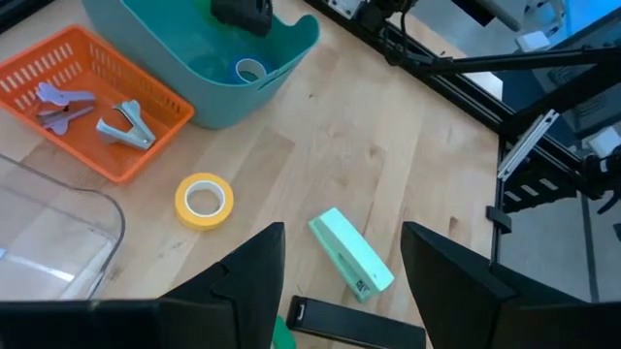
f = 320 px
excess range of the point at (x=524, y=246) relative to the point at (x=274, y=300): 68.2 inches
direct distance the point at (x=110, y=65)–the point at (x=154, y=127): 3.2 inches
depth of the point at (x=154, y=127): 14.7 inches
lens-to-point at (x=594, y=278) distance: 77.8 inches
